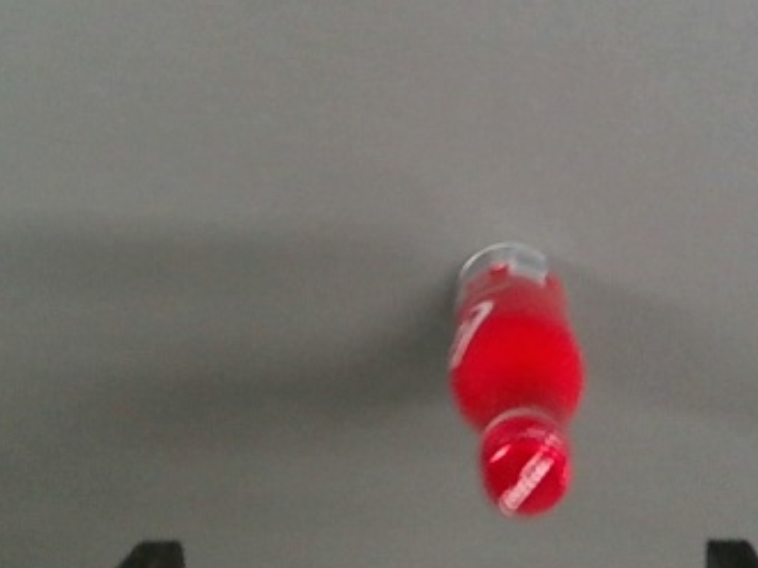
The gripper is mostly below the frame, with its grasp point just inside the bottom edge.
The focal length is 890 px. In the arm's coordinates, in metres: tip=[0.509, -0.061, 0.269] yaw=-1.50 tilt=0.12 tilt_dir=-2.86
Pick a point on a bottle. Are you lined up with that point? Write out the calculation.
Bottle: at (514, 353)
Going straight down, the gripper lands at: (457, 226)
Gap right in the picture ~ 0.020 m
Gap up in the picture ~ -0.016 m
Picture right, in the arm's axes = (cos(yaw), sin(yaw)) = (cos(-1.50), sin(-1.50)) = (0.071, -0.997)
Picture up, in the arm's axes = (-sin(yaw), cos(yaw)) = (0.997, 0.071)
Move = gap right * picture right + gap up * picture up = 0.020 * (0.071, -0.997) + (-0.016) * (0.997, 0.071) = (-0.015, -0.021) m
Goal = tip + move = (0.509, -0.061) + (-0.015, -0.021) = (0.494, -0.082) m
Length of the move = sqrt((-0.015)**2 + (-0.021)**2) = 0.026 m
Lined up (within 0.02 m)? 0.026 >= 0.02, so no
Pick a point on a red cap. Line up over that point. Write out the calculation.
Red cap: at (523, 445)
Going straight down, the gripper lands at: (457, 226)
Gap right in the picture ~ 0.020 m
Gap up in the picture ~ -0.026 m
Picture right, in the arm's axes = (cos(yaw), sin(yaw)) = (cos(-1.50), sin(-1.50)) = (0.071, -0.997)
Picture up, in the arm's axes = (-sin(yaw), cos(yaw)) = (0.997, 0.071)
Move = gap right * picture right + gap up * picture up = 0.020 * (0.071, -0.997) + (-0.026) * (0.997, 0.071) = (-0.025, -0.022) m
Goal = tip + move = (0.509, -0.061) + (-0.025, -0.022) = (0.484, -0.083) m
Length of the move = sqrt((-0.025)**2 + (-0.022)**2) = 0.033 m
Lined up to begin with (within 0.02 m)? 0.033 >= 0.02, so no
